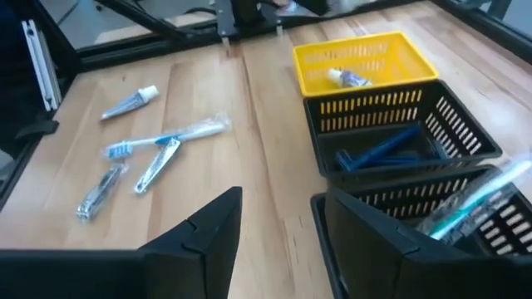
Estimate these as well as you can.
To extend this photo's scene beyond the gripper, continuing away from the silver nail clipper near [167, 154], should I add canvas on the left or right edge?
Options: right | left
right
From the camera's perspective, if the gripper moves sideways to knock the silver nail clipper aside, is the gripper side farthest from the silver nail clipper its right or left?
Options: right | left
right
